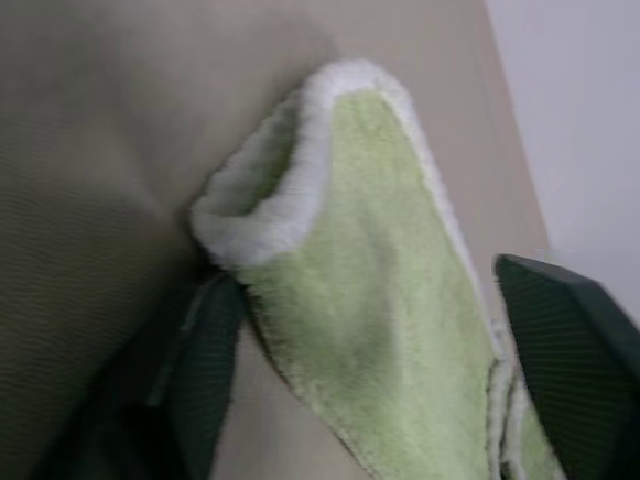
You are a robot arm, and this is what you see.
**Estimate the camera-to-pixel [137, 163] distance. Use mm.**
It's roughly 84 mm from the lens.

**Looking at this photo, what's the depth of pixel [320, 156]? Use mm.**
It's roughly 104 mm from the lens.

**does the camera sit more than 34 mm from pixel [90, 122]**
yes

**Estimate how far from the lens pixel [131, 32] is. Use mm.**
About 86 mm from the camera.

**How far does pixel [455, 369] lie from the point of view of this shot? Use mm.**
Approximately 192 mm.

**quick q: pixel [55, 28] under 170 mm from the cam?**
yes

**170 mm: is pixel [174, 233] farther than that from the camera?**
no

